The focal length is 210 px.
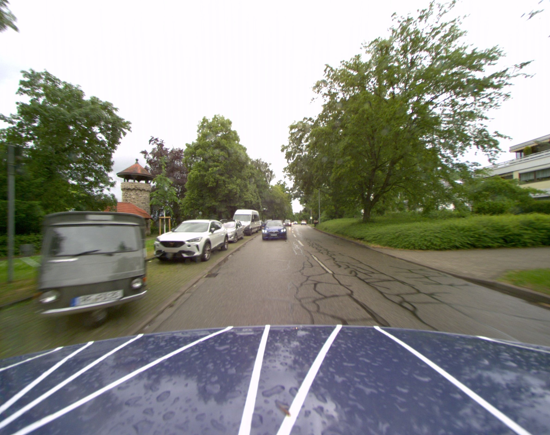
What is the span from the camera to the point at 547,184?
22.5 meters

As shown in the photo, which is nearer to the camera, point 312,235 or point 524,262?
point 524,262

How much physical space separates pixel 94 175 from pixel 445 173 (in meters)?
28.4

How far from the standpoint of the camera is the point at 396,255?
9855mm

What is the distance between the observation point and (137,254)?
3856 millimetres

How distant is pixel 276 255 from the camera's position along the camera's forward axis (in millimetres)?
9769

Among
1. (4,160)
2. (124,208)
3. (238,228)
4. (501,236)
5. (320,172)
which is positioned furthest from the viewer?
(124,208)

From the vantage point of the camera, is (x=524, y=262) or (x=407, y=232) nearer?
(x=524, y=262)

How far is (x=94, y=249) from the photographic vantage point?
12.0 ft

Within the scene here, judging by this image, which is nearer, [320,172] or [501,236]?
[501,236]

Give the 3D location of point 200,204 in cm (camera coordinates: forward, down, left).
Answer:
(2636, -167, 939)

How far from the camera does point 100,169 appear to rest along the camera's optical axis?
62.8 ft

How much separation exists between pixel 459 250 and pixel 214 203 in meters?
22.6

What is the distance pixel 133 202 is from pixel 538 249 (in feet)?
115

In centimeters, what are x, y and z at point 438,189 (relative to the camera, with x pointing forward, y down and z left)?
(1362, -175, -1020)

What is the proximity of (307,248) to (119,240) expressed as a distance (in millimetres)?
9013

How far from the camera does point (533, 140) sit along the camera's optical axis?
25.2 metres

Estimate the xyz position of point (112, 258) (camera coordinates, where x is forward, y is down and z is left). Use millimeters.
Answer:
(3768, 750, 2987)

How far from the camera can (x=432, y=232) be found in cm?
1053

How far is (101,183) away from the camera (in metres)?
17.0

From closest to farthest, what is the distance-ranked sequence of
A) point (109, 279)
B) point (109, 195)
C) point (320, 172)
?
point (109, 279)
point (320, 172)
point (109, 195)

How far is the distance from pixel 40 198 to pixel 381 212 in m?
33.5

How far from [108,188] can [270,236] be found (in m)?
14.5
